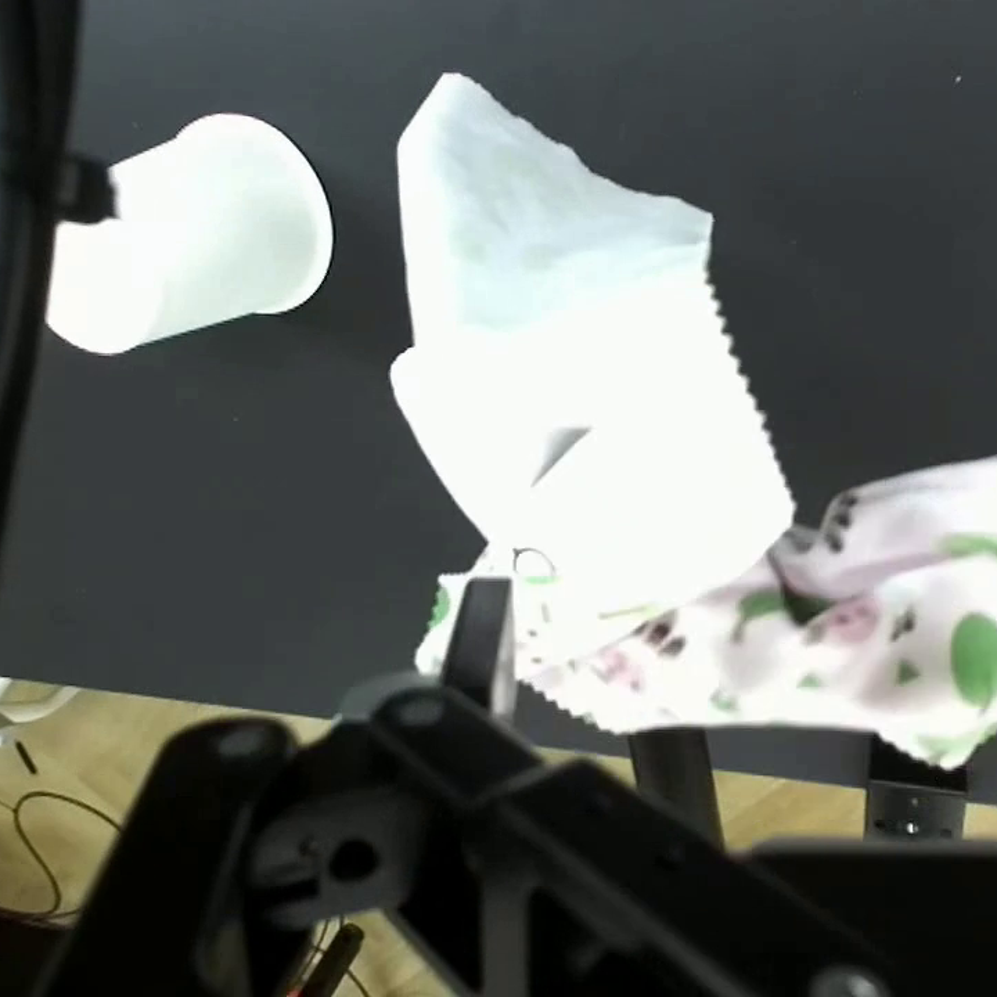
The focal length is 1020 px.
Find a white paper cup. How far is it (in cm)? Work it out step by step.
Location: (212, 251)
Edge pixels: (158, 146), (203, 326)
Span in the image = sqrt((203 - 158)^2 + (326 - 146)^2) = 186 px
Real span ≈ 8.0 cm
Distance = focal length * real span / span in the image = 1020 * 8.0 / 186 = 43.9 cm
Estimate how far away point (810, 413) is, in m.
0.45
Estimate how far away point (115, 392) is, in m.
0.54
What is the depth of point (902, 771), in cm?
49.3
